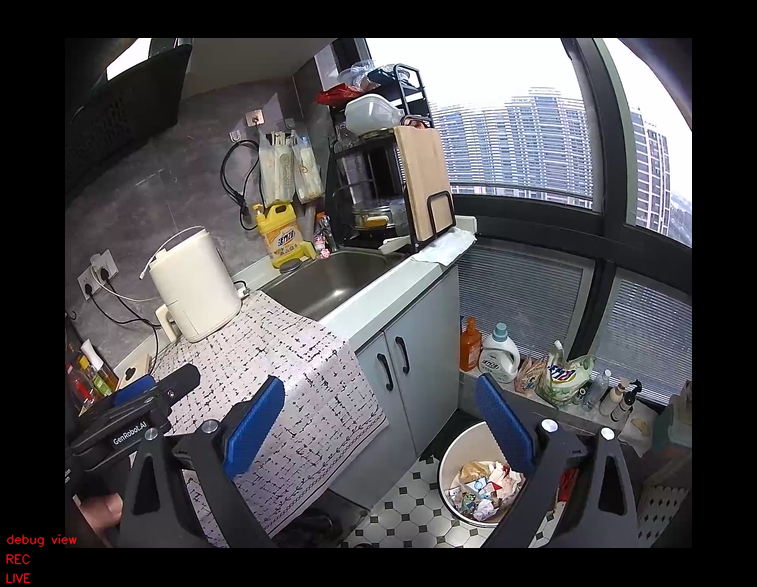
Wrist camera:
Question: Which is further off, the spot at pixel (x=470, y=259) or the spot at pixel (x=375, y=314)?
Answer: the spot at pixel (x=470, y=259)

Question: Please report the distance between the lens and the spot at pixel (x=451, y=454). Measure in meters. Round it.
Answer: about 0.43 metres

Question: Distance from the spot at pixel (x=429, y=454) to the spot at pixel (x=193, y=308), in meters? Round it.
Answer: about 1.15 metres

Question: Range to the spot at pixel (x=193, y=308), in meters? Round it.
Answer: about 0.48 metres

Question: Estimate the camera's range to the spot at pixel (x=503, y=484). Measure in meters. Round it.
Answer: about 0.45 metres

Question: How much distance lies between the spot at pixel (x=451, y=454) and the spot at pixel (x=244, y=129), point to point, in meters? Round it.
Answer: about 1.16 metres

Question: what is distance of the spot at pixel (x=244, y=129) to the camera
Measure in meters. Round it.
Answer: about 0.59 metres

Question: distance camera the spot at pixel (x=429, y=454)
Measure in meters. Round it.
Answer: about 1.01 metres

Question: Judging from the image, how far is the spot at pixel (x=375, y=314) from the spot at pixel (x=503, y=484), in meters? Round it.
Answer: about 0.57 metres

